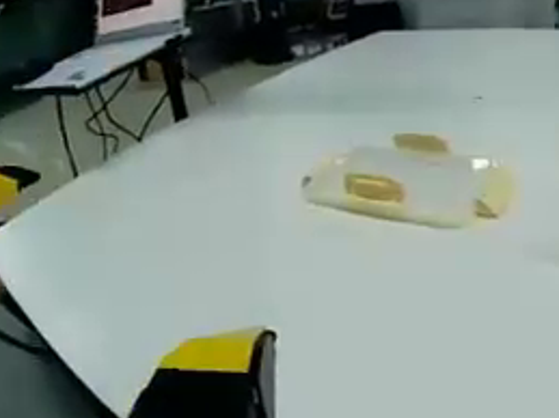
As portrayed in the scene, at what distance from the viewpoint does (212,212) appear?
48.0 cm

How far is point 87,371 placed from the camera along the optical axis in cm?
30.8

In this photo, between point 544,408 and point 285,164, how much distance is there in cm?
40.9

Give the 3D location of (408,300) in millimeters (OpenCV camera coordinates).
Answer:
(84, 63, 295)

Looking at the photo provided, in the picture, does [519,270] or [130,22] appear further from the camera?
[130,22]

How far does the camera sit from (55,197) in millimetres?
640

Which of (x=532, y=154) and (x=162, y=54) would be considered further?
(x=162, y=54)

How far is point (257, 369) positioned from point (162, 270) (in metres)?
0.323

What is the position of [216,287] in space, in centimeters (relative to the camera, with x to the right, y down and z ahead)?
(-5.3, 6.3, 36.5)

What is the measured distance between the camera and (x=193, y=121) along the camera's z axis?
80.7 cm

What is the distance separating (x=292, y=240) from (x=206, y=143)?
0.334m

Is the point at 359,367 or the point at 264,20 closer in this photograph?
the point at 359,367

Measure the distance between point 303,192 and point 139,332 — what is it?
0.726ft

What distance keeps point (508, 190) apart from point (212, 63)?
5697mm

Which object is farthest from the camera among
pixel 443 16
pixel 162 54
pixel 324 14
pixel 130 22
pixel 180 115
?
pixel 324 14

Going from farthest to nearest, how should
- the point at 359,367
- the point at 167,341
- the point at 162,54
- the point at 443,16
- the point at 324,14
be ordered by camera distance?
the point at 324,14, the point at 443,16, the point at 162,54, the point at 167,341, the point at 359,367

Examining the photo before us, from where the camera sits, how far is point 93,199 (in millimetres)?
593

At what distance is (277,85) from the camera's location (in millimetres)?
925

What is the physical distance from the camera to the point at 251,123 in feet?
2.368

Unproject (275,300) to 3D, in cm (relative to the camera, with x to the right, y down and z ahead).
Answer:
(-0.6, 6.7, 33.2)

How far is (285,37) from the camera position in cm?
536.3

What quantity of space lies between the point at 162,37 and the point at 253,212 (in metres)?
0.506

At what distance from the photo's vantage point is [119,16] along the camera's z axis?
91.3 centimetres
